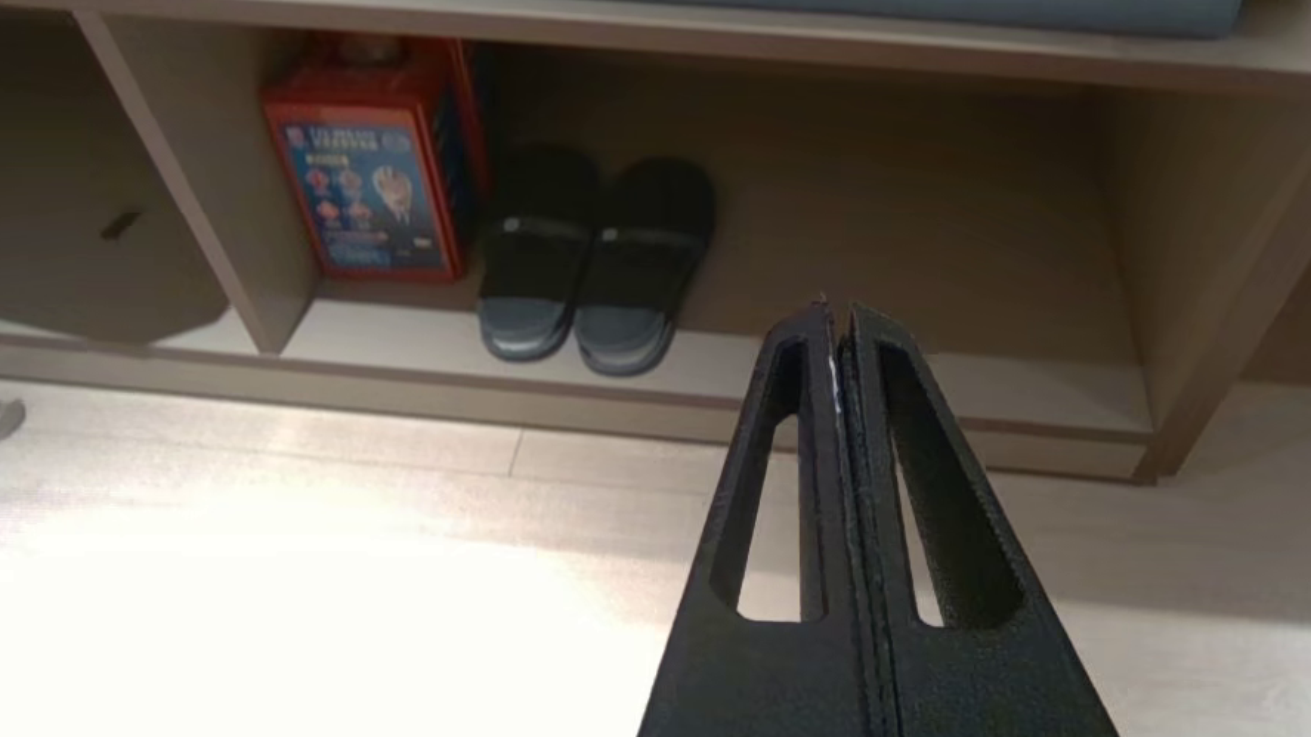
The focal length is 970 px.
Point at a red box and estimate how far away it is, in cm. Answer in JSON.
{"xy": [377, 135], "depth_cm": 80.3}
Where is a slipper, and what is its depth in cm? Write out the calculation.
Pixel: (661, 198)
Edge pixels: (591, 254), (689, 278)
Span in pixels = sqrt((689 - 591)^2 + (278 - 254)^2) = 101 px
Physical span ≈ 9.5 cm
Depth = focal length * physical span / span in pixels = 970 * 9.5 / 101 = 91.2 cm
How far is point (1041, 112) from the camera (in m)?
1.105
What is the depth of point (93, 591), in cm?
79.4
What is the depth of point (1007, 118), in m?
1.100
